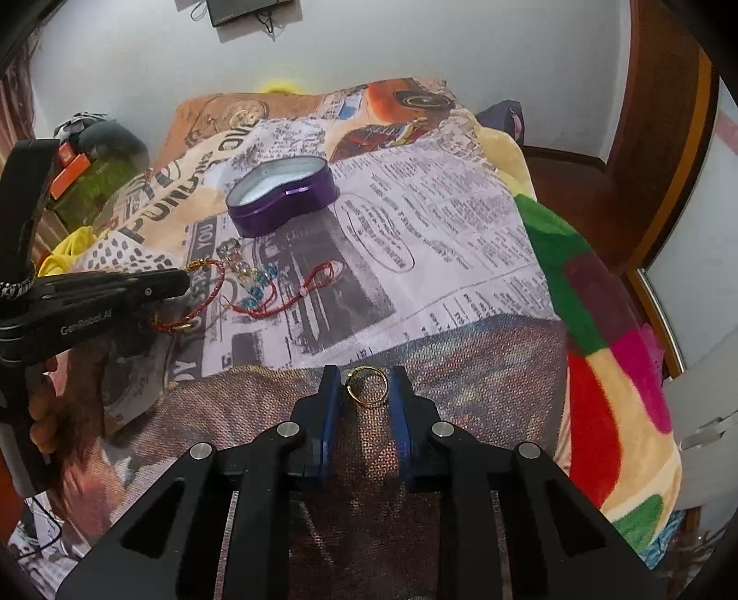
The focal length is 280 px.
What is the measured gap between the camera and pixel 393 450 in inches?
4.18

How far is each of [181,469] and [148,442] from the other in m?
0.082

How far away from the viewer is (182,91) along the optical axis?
94.0 cm

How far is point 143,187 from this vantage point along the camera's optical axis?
0.330m

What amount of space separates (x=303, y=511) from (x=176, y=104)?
1.750 meters

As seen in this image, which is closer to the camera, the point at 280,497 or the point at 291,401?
the point at 280,497

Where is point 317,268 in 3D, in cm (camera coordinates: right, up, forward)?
(-2.8, 2.4, 18.0)

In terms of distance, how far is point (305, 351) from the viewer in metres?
0.142

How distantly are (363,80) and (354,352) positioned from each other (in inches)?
56.52

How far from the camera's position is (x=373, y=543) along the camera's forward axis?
83 mm

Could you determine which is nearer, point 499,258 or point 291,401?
point 291,401

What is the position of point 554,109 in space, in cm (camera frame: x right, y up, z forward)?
(113.6, 114.8, 107.0)

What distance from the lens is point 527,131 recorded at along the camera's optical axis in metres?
1.244

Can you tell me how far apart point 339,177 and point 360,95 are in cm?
51.5

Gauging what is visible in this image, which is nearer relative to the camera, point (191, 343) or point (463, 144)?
point (191, 343)

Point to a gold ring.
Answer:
[366,386]

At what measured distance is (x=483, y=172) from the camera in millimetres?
255

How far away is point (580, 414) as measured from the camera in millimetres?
101
